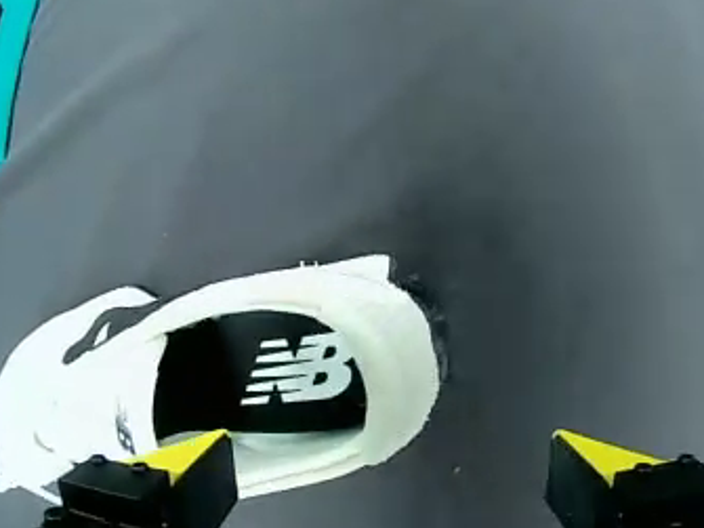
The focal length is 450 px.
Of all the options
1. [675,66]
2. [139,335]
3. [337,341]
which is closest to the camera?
[139,335]

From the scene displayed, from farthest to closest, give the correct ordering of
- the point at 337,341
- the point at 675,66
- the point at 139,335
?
1. the point at 675,66
2. the point at 337,341
3. the point at 139,335

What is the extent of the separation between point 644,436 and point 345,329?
208mm

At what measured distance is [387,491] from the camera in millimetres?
223

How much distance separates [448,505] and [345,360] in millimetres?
112

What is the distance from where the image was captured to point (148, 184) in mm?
252

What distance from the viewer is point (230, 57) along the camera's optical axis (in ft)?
0.824

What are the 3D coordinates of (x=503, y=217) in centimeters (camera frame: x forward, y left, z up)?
(22.5, -8.0, 2.5)

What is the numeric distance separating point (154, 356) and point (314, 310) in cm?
6.3

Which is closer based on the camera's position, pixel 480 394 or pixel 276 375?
pixel 276 375

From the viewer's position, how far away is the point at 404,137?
0.234m

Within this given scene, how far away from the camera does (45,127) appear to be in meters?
0.268

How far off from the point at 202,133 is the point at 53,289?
0.494 feet

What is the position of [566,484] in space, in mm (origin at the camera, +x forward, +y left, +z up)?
(82, -47, -50)

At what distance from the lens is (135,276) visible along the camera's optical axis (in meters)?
0.249

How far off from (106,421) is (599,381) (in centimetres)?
24.1

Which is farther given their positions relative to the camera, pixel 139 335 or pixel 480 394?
pixel 480 394

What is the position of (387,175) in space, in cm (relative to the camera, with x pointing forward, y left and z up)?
(23.4, -1.9, 4.7)

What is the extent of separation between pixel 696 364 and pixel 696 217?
91 mm

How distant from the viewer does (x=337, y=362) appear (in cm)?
18.9

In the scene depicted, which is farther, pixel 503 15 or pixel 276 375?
pixel 503 15

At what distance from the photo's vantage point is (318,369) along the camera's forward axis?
191mm

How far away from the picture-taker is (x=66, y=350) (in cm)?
19.1
